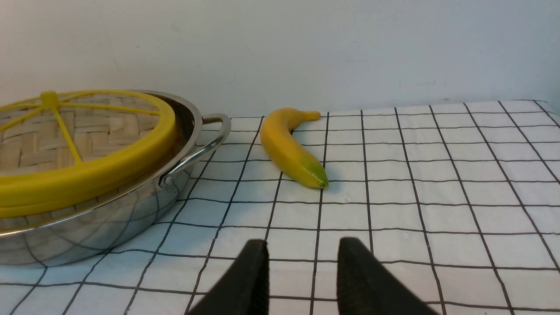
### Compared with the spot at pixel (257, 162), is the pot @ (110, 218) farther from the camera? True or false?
false

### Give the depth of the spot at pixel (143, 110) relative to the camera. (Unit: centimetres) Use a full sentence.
From the viewpoint of this photo, the spot at pixel (143, 110) is 40.2cm away.

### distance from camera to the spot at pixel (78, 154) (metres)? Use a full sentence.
The depth of the spot at pixel (78, 154) is 0.324m.

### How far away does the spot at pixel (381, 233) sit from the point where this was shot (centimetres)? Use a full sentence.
The range from the camera to the spot at pixel (381, 233) is 33.5cm.

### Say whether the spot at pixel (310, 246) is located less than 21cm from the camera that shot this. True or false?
false

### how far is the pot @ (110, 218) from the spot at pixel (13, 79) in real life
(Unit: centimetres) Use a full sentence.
The distance separating the spot at pixel (13, 79) and the pot @ (110, 218) is roughly 39.1cm.

